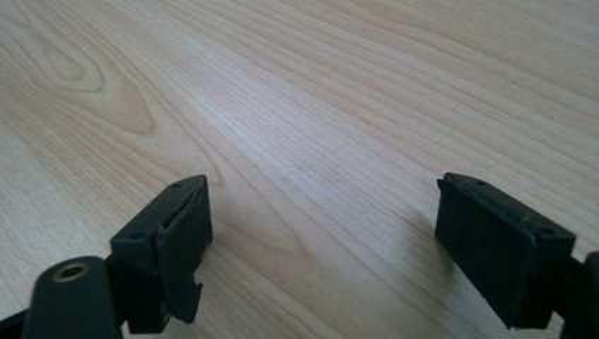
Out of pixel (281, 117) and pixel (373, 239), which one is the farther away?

pixel (281, 117)

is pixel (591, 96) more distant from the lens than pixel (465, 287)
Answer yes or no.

Yes.

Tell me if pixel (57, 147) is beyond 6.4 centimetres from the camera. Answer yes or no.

Yes.

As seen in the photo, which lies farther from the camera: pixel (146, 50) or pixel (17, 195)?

pixel (146, 50)

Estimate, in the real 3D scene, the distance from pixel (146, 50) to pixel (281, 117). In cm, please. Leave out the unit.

8.0

